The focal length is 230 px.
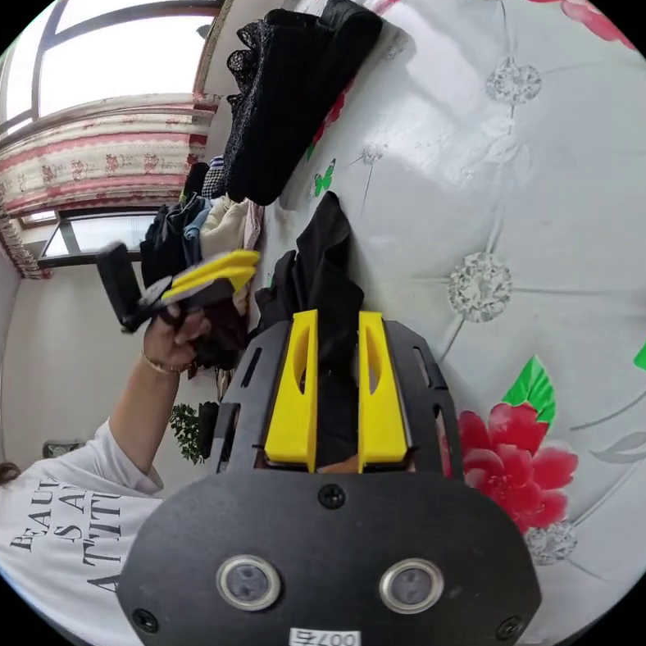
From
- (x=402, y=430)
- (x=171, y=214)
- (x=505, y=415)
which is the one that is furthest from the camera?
(x=171, y=214)

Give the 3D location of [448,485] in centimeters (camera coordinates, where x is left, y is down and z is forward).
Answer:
(-3.1, 4.1, 4.4)

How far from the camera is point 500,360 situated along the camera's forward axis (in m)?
0.097

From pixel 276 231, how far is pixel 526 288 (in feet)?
1.474

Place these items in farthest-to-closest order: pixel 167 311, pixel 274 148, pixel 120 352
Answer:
pixel 120 352
pixel 274 148
pixel 167 311

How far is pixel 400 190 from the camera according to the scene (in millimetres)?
153

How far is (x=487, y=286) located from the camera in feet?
0.337

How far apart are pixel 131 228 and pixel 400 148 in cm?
271.3

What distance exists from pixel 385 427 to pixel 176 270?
2.477ft

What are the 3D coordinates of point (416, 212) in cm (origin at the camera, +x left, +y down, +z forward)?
(-6.6, -7.7, 14.3)

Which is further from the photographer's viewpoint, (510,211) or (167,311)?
(167,311)

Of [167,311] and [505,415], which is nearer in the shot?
[505,415]

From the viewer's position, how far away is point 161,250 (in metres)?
0.549

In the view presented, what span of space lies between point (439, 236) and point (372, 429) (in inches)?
4.81

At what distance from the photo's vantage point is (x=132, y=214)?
5.659ft

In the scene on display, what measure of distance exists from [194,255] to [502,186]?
0.692 metres

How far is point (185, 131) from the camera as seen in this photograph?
1171 mm

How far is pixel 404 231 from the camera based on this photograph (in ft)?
0.505

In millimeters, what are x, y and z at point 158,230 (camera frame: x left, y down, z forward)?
(527, -292, 587)

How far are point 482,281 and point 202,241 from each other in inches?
25.50

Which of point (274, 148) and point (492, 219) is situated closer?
point (492, 219)

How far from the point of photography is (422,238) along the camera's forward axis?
0.458 feet

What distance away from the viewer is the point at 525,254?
82 millimetres
